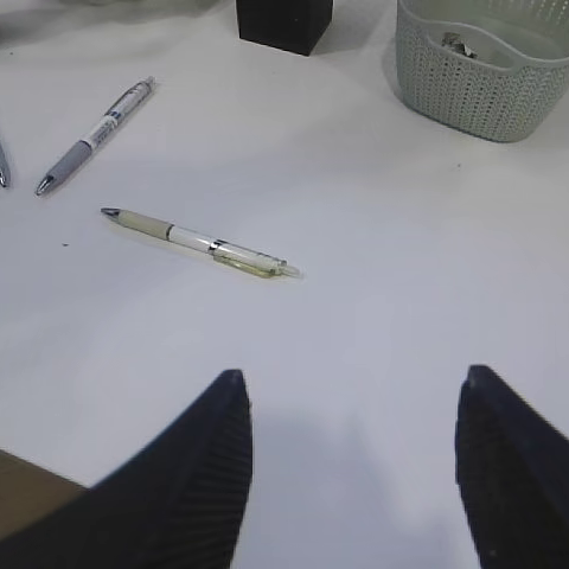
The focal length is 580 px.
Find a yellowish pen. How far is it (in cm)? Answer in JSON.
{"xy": [196, 241], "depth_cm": 40.5}
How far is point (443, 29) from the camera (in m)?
0.435
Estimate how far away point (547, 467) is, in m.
0.080
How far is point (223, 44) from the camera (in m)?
0.556
